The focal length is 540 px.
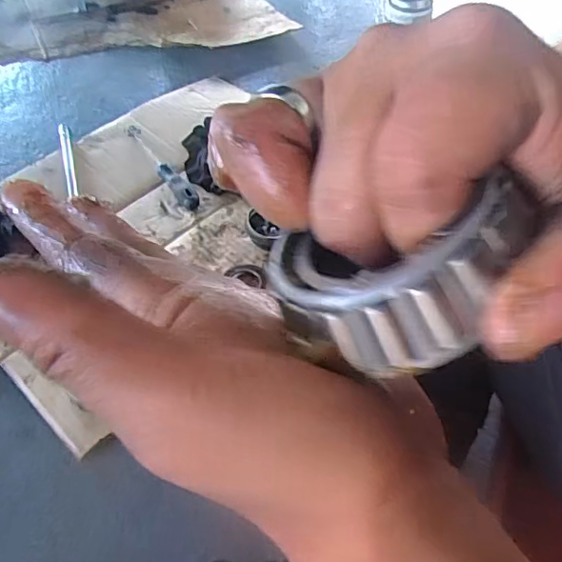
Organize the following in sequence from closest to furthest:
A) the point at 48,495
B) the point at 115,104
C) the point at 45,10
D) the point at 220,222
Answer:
the point at 48,495 < the point at 220,222 < the point at 115,104 < the point at 45,10

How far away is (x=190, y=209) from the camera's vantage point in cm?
75.7

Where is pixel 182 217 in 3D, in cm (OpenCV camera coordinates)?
(-13.8, -8.9, 75.7)

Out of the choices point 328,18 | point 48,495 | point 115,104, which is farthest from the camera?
point 328,18

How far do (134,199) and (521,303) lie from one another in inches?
28.64

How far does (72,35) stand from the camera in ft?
3.552

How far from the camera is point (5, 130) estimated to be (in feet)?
2.926

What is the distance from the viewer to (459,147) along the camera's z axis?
112 mm

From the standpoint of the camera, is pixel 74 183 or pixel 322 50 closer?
pixel 74 183

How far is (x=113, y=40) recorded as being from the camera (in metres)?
1.095

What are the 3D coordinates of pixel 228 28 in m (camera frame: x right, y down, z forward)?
(-0.106, -0.506, 1.080)

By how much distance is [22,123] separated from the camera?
36.07 inches

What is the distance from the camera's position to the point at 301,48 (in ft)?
3.355

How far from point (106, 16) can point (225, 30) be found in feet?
0.842

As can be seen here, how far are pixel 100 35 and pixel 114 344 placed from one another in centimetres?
116.1

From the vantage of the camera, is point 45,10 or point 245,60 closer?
point 245,60

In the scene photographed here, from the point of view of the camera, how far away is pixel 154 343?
11.5 centimetres

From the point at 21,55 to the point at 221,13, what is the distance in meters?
0.411

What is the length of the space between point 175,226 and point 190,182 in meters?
0.084

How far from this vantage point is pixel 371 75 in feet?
0.446

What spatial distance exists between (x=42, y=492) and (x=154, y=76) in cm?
74.3

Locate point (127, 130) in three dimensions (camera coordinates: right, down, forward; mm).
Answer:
(-246, -240, 864)

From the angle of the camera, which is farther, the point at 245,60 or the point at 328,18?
the point at 328,18
